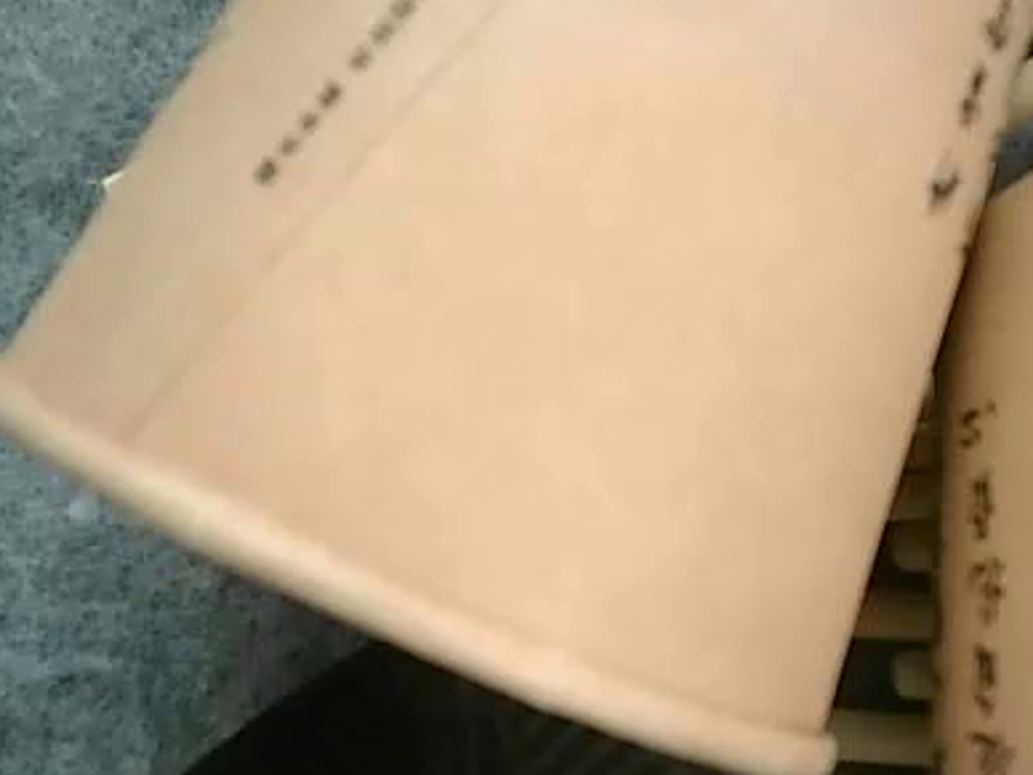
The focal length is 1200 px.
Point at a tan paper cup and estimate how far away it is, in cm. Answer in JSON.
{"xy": [504, 302], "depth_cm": 7.1}
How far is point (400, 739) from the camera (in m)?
0.11
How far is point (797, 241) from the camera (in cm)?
7.6
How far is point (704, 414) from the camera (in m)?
0.07
